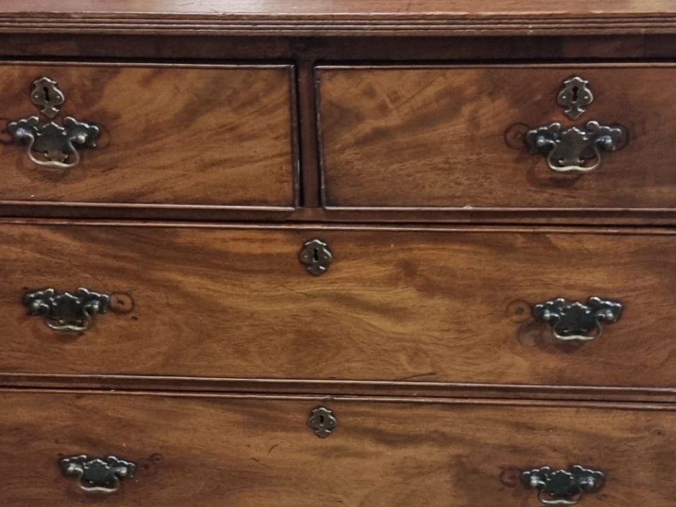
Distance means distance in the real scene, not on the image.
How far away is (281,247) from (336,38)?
24 centimetres

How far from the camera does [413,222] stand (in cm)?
123

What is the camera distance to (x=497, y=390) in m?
1.32

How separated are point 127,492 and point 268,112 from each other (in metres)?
0.55

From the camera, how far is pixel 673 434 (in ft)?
4.31

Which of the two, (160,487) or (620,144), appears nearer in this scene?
(620,144)

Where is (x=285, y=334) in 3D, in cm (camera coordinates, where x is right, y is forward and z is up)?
(-6, 131, -9)

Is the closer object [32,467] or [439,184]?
[439,184]

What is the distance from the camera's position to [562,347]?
1281 millimetres

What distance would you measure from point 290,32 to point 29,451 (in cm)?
64

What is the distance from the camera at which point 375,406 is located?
1.35 metres

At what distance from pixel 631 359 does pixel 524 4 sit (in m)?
0.42

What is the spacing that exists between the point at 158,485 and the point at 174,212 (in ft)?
1.26

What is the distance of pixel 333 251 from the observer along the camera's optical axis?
4.12 feet

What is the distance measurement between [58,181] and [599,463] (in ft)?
2.33

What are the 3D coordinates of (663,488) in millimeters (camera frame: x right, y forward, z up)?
(396, 1346, -285)

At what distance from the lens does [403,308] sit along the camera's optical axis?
1279mm

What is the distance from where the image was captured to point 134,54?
1180 millimetres

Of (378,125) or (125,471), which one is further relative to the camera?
(125,471)

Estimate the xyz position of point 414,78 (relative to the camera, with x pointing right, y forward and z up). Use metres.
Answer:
(0.08, 1.16, 0.18)

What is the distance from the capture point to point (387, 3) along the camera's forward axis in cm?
116
